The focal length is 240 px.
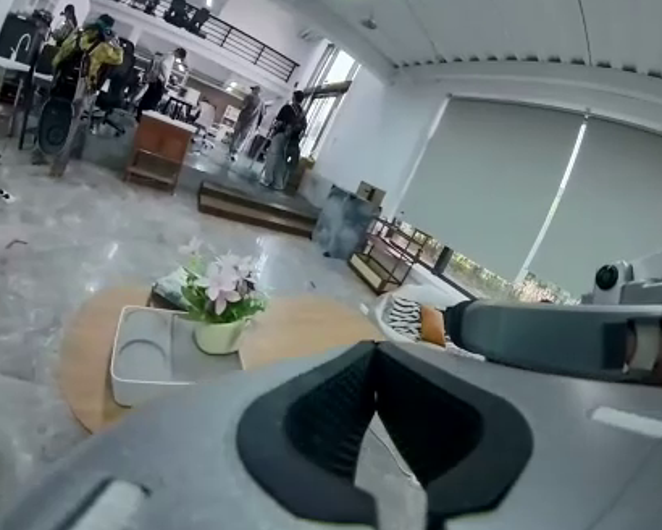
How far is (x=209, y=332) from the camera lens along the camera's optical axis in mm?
493

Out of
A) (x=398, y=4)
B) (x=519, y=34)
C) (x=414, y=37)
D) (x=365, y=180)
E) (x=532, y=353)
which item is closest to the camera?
(x=532, y=353)

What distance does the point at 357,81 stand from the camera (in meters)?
3.82

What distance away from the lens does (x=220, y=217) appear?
8.655ft

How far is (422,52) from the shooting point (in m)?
2.22

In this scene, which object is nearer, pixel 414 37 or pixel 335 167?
pixel 414 37

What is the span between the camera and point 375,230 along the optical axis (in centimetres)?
306.8

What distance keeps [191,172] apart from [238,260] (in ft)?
9.77

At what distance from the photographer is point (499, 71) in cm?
163.5

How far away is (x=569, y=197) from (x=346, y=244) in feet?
7.86

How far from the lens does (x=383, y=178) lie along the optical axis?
10.134 ft

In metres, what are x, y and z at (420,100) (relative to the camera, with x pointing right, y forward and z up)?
(1.169, 2.662, 2.217)

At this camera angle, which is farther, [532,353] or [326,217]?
[326,217]

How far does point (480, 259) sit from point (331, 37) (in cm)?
338.2

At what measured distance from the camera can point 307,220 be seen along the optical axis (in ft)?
11.24

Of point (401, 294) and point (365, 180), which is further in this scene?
point (365, 180)

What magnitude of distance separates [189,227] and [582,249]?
11.272 ft

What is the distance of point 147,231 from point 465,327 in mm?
2252

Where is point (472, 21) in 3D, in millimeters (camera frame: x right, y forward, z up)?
(1243, 1312, 2243)

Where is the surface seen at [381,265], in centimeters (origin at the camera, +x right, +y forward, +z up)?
(58.8, 280.2, -1.7)

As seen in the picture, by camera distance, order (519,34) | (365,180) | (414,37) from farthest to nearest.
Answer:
(365,180) > (414,37) > (519,34)

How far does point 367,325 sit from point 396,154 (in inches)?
105.66

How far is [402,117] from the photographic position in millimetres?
2892
